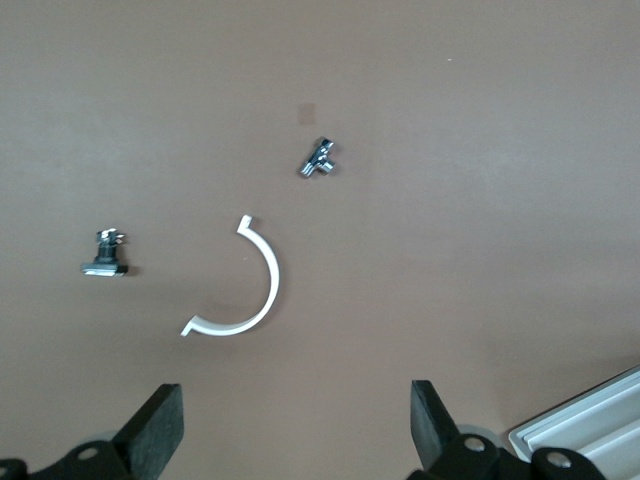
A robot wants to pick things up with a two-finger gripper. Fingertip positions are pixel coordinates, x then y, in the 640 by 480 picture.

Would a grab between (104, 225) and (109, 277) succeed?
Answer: Yes

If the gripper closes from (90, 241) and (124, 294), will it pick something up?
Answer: No

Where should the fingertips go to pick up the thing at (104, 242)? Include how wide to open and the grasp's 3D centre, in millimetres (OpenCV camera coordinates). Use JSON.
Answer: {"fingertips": [[82, 257], [129, 257]], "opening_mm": 69, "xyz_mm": [-313, 19, 556]}

